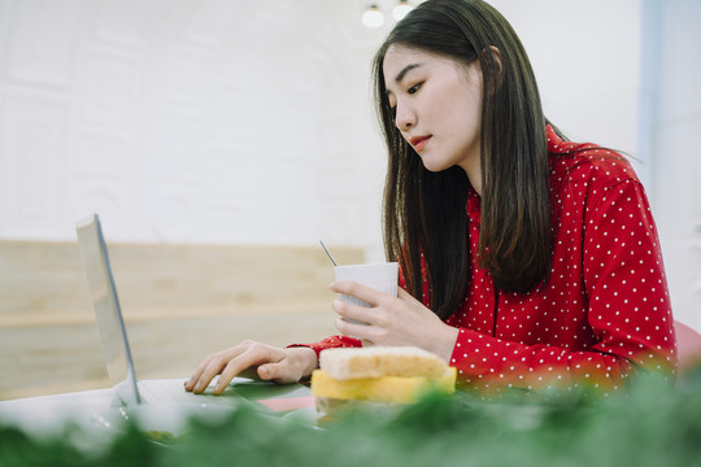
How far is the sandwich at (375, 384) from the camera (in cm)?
48.3
